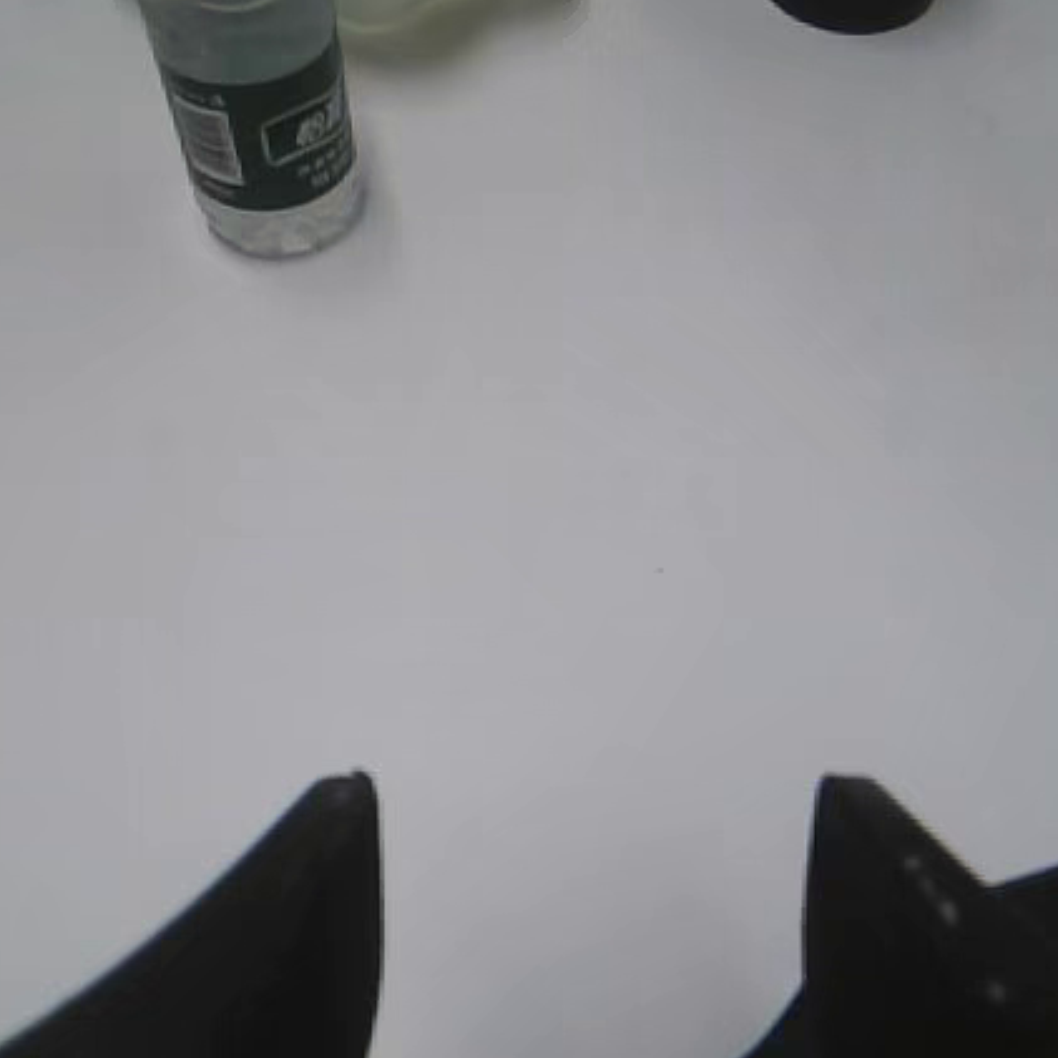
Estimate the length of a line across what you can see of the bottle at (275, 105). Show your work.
True span ~ 5.4 cm
Edges: (173, 122), (345, 95)
Apparent span = sqrt((345 - 173)**2 + (122 - 95)**2) = 174 px
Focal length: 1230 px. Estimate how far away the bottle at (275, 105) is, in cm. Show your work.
Depth = focal length * true span / apparent span = 1230 * 5.4 / 174 = 38.2 cm
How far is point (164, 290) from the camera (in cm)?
43.1
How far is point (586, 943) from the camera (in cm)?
32.1
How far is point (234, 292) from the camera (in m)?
0.431
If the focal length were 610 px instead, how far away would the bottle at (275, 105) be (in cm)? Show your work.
Depth = focal length * true span / apparent span = 610 * 5.4 / 174 = 18.9 cm
